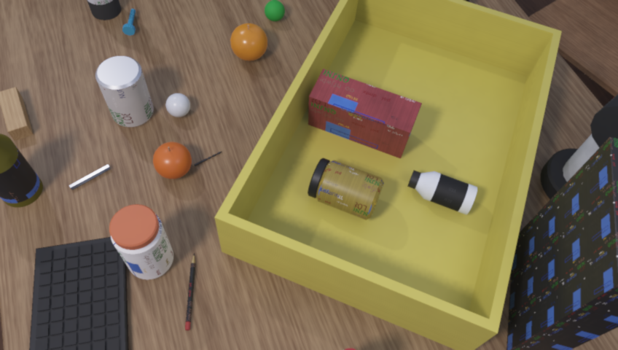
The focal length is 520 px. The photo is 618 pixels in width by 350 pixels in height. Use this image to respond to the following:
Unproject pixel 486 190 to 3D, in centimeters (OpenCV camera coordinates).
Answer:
(31.0, 2.7, 90.5)

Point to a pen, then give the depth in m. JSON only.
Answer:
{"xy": [190, 294], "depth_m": 0.773}

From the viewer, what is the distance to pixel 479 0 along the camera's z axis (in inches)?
46.15

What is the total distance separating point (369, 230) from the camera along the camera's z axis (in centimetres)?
85.1

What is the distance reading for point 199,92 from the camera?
38.73 inches

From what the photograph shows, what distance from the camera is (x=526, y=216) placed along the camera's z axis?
0.89m

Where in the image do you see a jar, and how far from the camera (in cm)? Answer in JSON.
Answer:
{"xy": [141, 241], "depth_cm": 68.8}

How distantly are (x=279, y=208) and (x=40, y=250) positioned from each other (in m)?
0.37

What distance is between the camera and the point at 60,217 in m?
0.83

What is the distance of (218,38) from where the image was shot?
3.483ft

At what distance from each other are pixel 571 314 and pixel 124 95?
723 millimetres

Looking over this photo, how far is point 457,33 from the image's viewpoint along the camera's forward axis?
1034 millimetres

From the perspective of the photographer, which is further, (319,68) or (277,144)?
(319,68)

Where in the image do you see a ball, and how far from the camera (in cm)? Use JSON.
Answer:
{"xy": [178, 105], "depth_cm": 91.8}

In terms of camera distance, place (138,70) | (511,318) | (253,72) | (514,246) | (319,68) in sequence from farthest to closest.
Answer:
(253,72) > (319,68) > (138,70) > (511,318) > (514,246)

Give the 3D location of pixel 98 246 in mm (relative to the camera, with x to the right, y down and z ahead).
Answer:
(-323, 109, 794)

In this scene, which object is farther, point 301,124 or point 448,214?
point 301,124

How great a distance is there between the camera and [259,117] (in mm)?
963

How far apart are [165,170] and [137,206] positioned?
0.453ft

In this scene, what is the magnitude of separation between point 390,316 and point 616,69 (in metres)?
1.42
